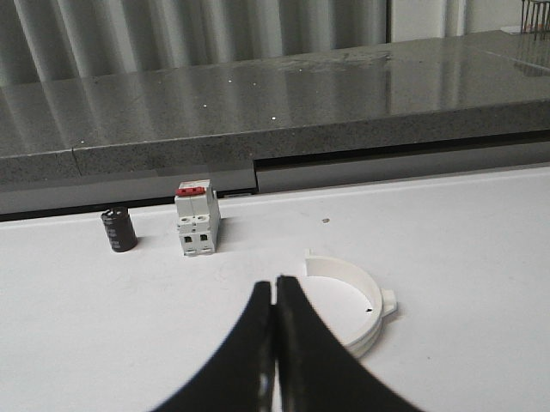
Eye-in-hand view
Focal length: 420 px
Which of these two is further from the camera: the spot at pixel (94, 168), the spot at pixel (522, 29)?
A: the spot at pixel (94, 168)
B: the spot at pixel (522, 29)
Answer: B: the spot at pixel (522, 29)
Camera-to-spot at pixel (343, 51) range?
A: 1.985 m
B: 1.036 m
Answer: B: 1.036 m
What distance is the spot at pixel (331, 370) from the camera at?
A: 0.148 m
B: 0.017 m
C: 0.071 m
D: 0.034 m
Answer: C: 0.071 m
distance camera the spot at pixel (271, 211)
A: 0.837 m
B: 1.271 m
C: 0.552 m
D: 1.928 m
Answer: C: 0.552 m
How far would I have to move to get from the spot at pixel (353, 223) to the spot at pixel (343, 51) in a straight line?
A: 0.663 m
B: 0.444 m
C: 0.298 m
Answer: A: 0.663 m
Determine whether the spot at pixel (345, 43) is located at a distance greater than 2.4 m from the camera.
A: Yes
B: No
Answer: B: No
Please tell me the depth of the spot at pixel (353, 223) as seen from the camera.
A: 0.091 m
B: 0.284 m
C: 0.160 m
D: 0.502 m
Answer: D: 0.502 m
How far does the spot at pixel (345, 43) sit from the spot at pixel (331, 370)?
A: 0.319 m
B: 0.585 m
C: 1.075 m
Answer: C: 1.075 m
